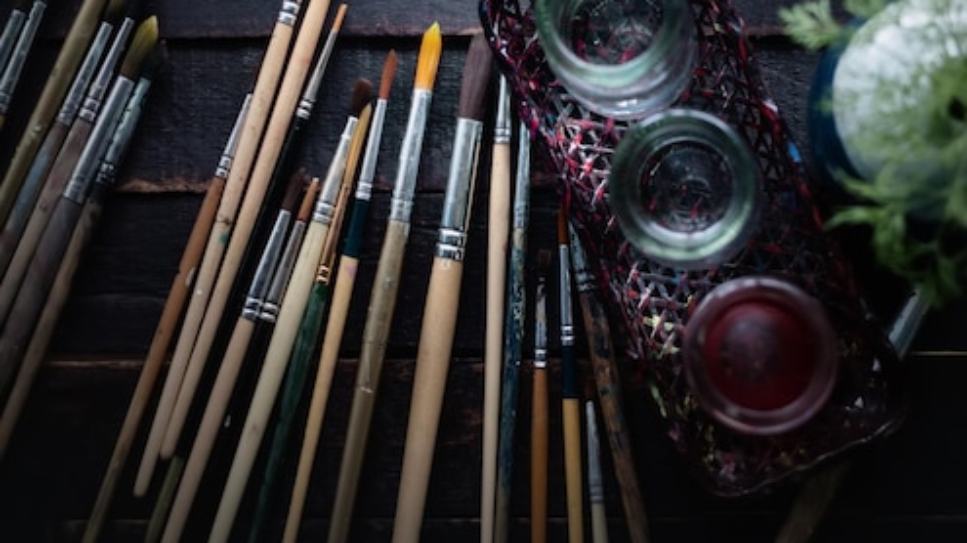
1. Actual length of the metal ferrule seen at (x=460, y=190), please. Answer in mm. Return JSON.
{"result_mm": 47}
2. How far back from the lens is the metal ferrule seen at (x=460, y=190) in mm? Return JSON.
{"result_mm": 593}
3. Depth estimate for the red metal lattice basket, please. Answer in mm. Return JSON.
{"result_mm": 564}
